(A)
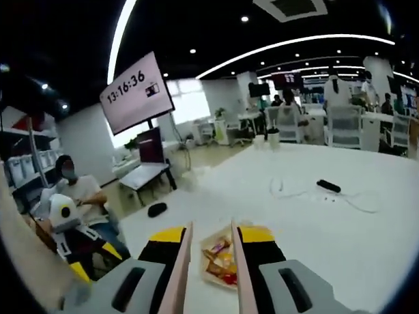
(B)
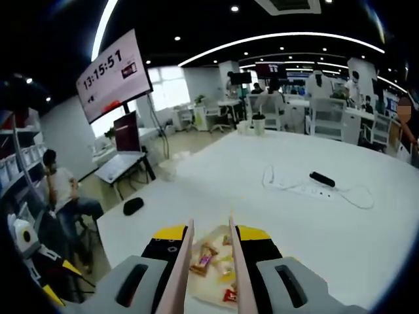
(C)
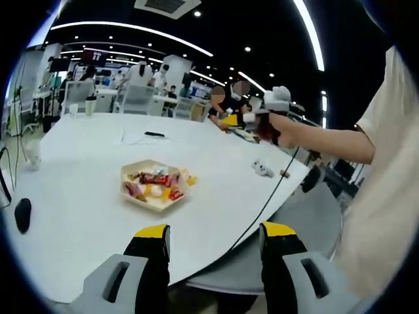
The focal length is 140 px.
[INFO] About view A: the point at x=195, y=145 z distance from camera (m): 5.09
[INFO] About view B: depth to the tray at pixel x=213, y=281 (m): 0.22
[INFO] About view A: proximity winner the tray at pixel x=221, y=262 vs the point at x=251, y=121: tray at pixel x=221, y=262
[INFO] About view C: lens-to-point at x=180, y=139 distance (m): 0.81
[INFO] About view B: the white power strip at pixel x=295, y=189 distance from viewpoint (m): 0.42
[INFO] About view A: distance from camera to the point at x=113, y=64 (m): 1.79
